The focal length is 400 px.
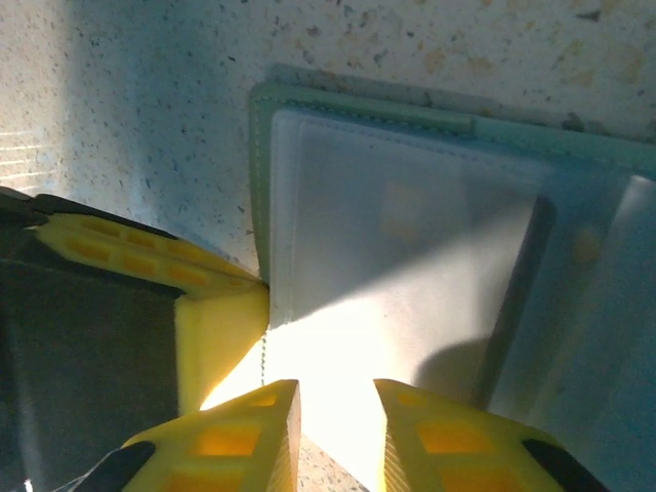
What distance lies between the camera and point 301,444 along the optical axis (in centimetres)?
14.7

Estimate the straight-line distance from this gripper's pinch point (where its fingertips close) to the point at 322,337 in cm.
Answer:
1.9

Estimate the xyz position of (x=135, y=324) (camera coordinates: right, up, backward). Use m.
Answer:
(-0.042, -0.016, -0.086)

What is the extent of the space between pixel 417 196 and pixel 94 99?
170 mm

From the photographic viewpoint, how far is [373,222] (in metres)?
0.085

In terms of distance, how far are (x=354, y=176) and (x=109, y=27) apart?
0.431 ft

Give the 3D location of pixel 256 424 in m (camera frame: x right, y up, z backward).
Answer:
(-0.013, -0.030, -0.069)

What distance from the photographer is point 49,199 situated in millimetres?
112

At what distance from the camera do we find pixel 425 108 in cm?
7.8

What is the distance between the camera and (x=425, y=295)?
8.1 cm

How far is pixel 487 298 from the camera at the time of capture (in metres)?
0.072

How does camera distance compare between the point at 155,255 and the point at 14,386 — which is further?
the point at 155,255

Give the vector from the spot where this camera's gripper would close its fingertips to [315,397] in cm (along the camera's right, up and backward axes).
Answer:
(-0.6, -0.9, -2.7)

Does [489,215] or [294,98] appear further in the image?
[294,98]

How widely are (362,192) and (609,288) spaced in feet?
0.154

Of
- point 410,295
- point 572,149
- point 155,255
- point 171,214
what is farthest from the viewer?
point 171,214

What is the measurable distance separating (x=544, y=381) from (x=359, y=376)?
0.148 ft

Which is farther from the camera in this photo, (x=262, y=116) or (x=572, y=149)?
(x=262, y=116)

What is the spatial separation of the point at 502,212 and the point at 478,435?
37 millimetres

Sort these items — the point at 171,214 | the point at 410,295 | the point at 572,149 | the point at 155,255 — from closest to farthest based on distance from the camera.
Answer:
the point at 572,149 < the point at 410,295 < the point at 155,255 < the point at 171,214

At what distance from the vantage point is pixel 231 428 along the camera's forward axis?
7.0 centimetres

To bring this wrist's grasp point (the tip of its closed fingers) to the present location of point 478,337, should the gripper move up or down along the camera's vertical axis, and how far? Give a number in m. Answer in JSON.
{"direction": "up", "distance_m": 0.018}

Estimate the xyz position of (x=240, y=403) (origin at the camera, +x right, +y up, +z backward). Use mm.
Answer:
(-17, -29, -77)

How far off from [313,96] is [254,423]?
7.2cm

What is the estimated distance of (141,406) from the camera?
9.3 centimetres

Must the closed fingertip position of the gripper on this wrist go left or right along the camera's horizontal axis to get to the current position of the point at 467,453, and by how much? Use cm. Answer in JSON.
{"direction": "right", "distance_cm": 1.9}

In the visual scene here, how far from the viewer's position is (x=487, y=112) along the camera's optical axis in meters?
0.071
